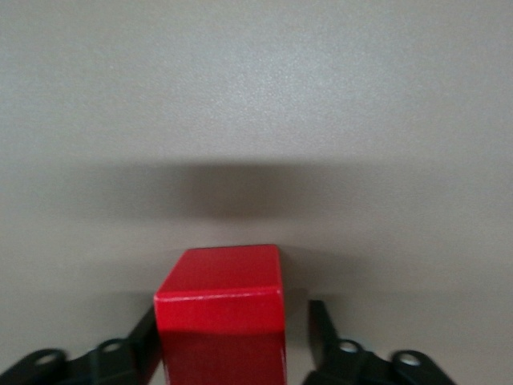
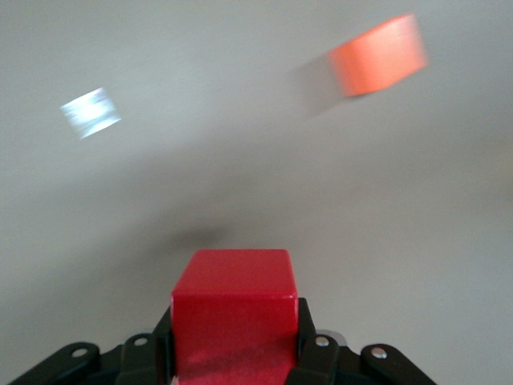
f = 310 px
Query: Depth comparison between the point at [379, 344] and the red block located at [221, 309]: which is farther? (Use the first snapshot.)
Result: the point at [379, 344]
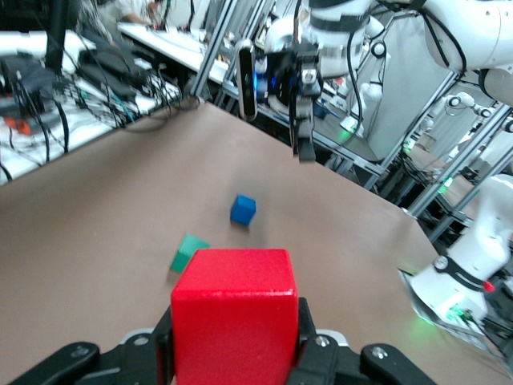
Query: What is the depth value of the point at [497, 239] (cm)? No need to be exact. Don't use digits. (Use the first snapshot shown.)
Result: sixteen centimetres
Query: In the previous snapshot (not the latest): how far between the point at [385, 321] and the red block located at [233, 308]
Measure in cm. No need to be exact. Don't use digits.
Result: thirty-four centimetres
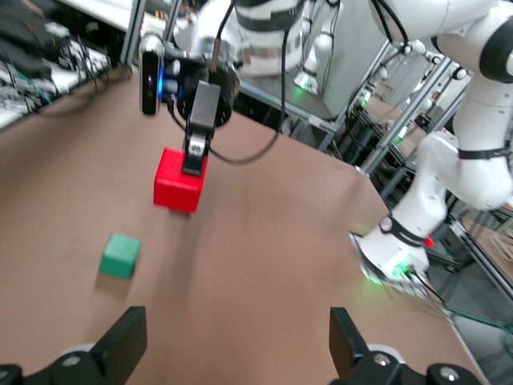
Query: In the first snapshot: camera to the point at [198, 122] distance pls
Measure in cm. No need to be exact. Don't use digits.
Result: fifteen centimetres
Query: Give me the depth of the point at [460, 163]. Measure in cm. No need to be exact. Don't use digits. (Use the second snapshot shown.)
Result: thirty-eight centimetres
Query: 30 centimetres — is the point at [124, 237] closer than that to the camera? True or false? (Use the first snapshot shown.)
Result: true
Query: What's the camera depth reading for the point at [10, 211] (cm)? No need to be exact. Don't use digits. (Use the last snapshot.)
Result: fifty-three centimetres
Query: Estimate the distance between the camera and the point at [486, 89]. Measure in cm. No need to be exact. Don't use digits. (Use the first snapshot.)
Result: fifteen centimetres
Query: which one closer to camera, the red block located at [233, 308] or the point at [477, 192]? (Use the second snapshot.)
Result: the red block located at [233, 308]
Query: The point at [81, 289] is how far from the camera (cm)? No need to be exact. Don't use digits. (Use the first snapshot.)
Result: sixteen centimetres
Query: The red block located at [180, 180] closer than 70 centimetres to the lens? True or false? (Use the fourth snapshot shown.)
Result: true
